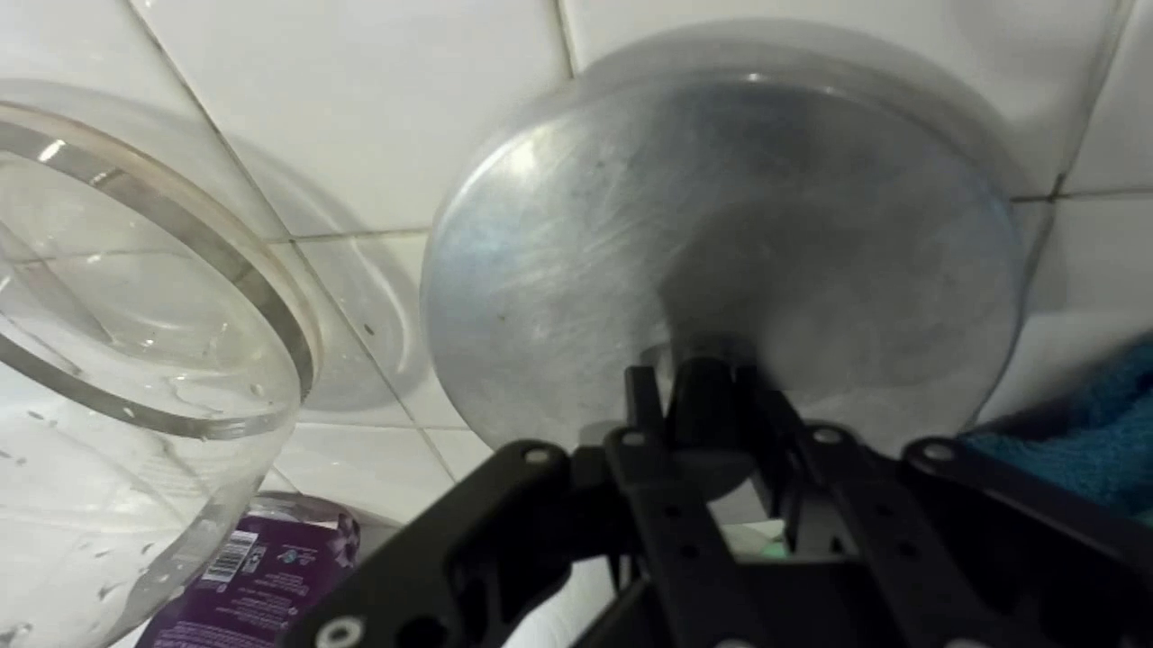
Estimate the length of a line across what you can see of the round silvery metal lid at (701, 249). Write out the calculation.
Real size ≈ 13.9 cm
Edge pixels: (429, 245), (1021, 255)
Size in the image = sqrt((1021 - 429)^2 + (255 - 245)^2) = 592 px
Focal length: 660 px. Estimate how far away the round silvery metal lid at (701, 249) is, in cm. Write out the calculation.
Depth = focal length * real size / size in the image = 660 * 13.9 / 592 = 15.5 cm
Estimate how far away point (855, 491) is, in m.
0.102
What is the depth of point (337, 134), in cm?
18.6
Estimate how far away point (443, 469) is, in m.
0.331
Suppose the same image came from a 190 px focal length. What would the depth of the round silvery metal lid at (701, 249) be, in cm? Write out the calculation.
Depth = focal length * real size / size in the image = 190 * 13.9 / 592 = 4.5 cm
